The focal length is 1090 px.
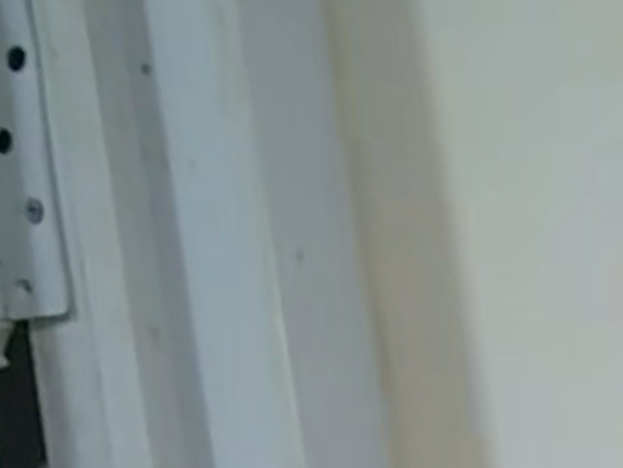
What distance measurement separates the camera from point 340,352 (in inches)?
11.50

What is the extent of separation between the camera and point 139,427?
11.42 inches

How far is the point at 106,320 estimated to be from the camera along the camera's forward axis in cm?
29.3

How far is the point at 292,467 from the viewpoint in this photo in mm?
278

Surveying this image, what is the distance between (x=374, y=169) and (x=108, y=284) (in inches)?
3.15

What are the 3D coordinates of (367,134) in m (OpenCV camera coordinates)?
(0.016, -0.028, 0.304)

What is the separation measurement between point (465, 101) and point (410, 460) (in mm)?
102

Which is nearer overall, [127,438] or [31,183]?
[127,438]

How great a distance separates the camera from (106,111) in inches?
11.47

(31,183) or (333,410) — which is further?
(31,183)

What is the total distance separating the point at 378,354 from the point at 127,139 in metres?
0.092

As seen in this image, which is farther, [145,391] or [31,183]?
[31,183]

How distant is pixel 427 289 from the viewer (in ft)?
0.989

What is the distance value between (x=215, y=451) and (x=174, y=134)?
0.087 meters

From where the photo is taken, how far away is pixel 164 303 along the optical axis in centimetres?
29.9

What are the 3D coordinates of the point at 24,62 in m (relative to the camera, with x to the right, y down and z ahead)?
(-0.087, -0.052, 0.324)

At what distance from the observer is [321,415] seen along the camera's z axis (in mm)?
283

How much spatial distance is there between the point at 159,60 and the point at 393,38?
2.55 inches

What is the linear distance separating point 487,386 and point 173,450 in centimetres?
8.7

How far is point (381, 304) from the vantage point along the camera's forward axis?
308 millimetres

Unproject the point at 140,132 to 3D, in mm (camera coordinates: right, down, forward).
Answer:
(-47, -28, 299)
